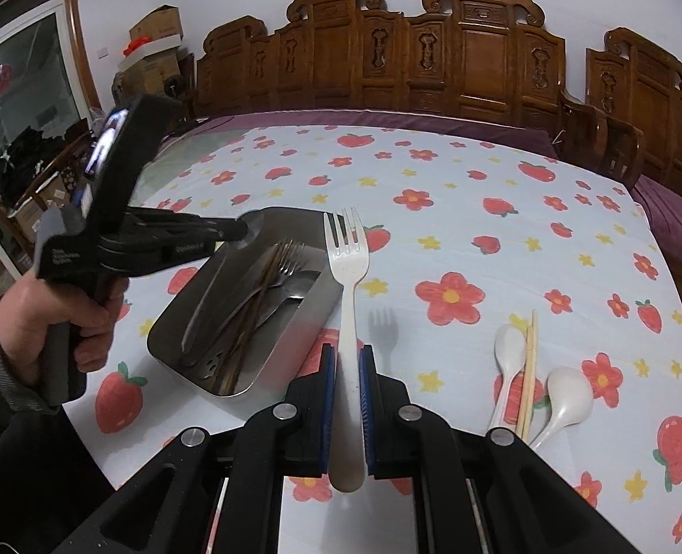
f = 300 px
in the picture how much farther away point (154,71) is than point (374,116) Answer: The gap is 21.4 centimetres.
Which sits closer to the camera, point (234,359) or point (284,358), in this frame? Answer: Going with point (284,358).
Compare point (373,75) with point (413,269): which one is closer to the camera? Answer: That's point (413,269).
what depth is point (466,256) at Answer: Looks like 31.4 centimetres.
